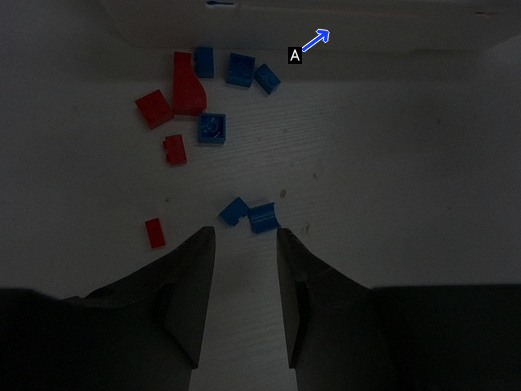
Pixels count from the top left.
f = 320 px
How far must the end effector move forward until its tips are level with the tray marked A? Around 112 mm forward.
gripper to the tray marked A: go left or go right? Right, no doubt.
